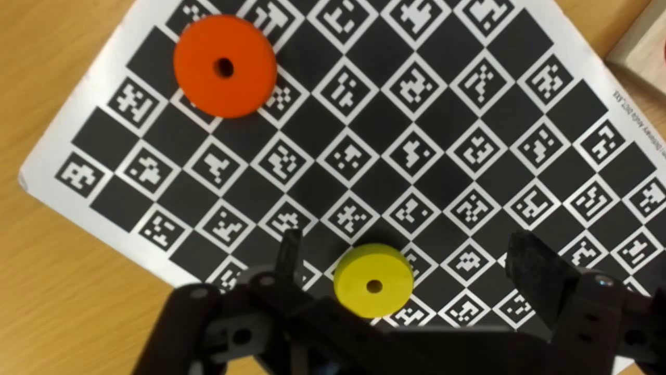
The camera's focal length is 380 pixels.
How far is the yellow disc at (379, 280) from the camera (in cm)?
17.3
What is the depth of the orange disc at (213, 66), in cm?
13.8
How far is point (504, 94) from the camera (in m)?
0.158
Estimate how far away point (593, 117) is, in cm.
16.4
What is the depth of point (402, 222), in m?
0.175
